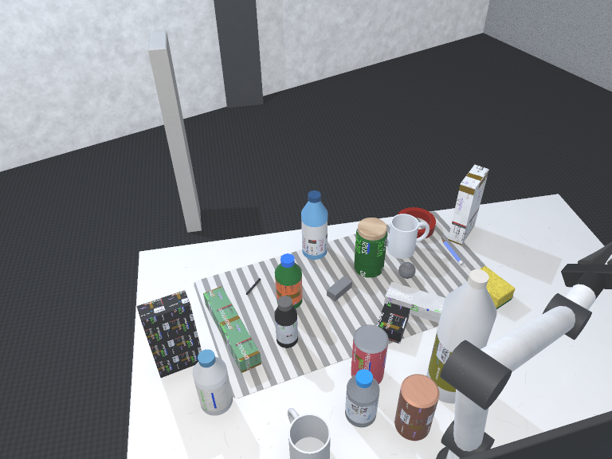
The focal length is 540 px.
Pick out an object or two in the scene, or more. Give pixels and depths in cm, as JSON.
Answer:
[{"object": "bottle", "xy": [362, 399], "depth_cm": 94.9}, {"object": "box", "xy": [170, 332], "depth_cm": 102.2}]

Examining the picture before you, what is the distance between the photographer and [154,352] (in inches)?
40.78

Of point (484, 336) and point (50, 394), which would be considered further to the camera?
point (50, 394)

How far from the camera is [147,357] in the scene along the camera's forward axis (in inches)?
44.49

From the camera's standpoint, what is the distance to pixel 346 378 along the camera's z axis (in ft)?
3.563

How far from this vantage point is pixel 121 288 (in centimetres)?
229.3

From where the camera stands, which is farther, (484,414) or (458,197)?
(458,197)

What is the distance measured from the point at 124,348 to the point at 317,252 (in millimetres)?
1110

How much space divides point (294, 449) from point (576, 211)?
223.5cm

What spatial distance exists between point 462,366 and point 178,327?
22.78 inches

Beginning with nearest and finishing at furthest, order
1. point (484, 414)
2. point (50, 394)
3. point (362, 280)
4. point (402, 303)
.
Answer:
point (484, 414), point (402, 303), point (362, 280), point (50, 394)

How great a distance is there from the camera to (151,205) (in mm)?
2709

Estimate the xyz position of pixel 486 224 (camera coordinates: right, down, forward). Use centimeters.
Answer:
(47.9, -1.4, 142.9)

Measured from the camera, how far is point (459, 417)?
73.7cm

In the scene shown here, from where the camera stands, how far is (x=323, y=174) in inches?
113.80

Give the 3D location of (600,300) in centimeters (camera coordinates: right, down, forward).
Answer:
(67.1, 16.1, 122.9)

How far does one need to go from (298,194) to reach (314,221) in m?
1.514

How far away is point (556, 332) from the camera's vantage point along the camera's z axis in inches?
32.51
